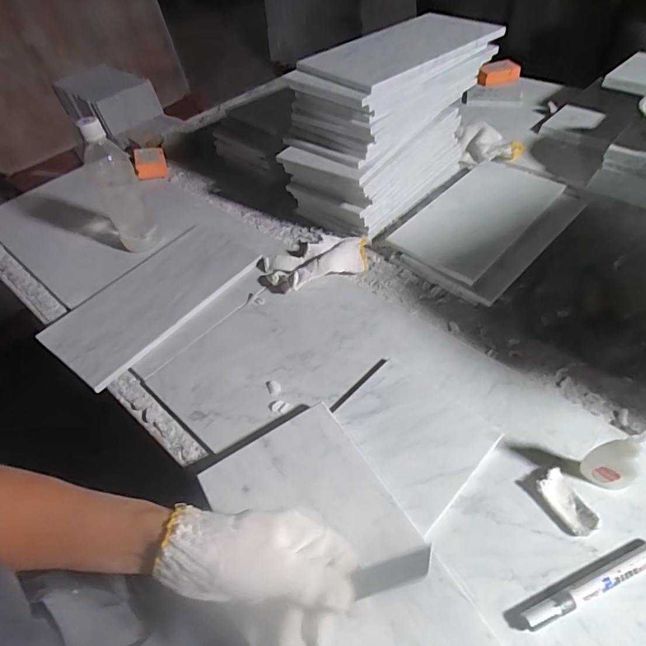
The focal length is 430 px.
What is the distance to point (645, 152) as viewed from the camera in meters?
0.69

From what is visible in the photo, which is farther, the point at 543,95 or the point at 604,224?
the point at 543,95

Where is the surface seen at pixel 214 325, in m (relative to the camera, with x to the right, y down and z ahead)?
(-0.153, 0.004, 0.609)

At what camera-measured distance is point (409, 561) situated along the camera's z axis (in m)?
0.30

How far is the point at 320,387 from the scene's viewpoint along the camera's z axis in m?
0.53

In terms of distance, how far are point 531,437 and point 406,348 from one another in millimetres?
172

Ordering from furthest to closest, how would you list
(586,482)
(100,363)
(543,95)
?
(543,95) > (100,363) > (586,482)

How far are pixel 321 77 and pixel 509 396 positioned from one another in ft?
1.62

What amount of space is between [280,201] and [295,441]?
1.735 ft

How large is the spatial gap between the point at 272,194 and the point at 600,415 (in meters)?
0.65

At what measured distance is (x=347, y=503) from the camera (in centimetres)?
41.1

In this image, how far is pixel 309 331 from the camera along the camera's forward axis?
58.3 cm

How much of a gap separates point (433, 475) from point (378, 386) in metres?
0.12

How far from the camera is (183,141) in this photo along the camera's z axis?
1.02m

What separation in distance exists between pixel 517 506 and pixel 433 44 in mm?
615

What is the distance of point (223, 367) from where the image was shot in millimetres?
557

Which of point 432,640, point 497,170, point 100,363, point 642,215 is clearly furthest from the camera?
point 497,170

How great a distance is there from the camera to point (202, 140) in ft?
3.35

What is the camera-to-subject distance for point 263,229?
0.77 meters

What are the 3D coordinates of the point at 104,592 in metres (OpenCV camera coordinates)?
(-0.207, 0.255, 0.408)

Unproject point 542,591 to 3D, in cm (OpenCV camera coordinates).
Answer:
(18.7, 22.8, 36.7)

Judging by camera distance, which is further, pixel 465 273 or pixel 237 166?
pixel 237 166

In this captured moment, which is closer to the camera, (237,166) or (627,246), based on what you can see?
(627,246)
